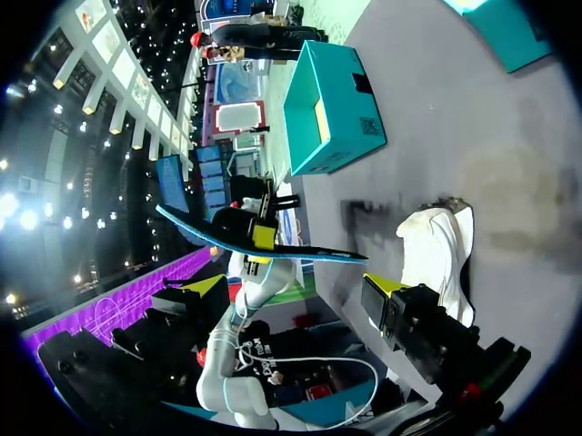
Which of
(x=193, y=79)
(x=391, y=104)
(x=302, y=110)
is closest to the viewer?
(x=391, y=104)

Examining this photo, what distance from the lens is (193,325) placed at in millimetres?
62

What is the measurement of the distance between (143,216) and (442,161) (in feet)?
26.604

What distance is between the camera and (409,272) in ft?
0.805

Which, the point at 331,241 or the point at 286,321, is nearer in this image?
the point at 331,241

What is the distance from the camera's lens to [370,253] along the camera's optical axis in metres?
0.496

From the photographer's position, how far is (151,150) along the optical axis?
234.52 inches

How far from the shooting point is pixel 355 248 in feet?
1.911

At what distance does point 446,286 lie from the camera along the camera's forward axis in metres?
0.171

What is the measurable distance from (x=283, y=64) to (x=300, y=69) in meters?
4.539

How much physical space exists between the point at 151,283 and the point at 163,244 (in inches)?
71.00

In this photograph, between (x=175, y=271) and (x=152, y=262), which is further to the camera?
(x=175, y=271)

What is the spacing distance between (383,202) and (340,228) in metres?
0.273

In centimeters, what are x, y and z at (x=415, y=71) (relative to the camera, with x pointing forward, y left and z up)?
(23.2, -21.8, 25.1)

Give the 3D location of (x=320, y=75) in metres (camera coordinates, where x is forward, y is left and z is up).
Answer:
(0.343, -0.054, 0.288)

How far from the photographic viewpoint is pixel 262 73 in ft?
19.045

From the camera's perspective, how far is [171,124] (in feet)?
21.890

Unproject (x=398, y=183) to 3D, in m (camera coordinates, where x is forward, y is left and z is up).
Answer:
(0.361, -0.216, 0.053)

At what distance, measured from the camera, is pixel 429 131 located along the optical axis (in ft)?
0.824

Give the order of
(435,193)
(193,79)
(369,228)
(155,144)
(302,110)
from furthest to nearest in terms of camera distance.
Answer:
(193,79) → (155,144) → (302,110) → (369,228) → (435,193)

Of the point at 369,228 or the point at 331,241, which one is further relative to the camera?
the point at 331,241

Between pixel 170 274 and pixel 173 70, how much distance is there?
9.145 metres

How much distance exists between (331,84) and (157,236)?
8479mm
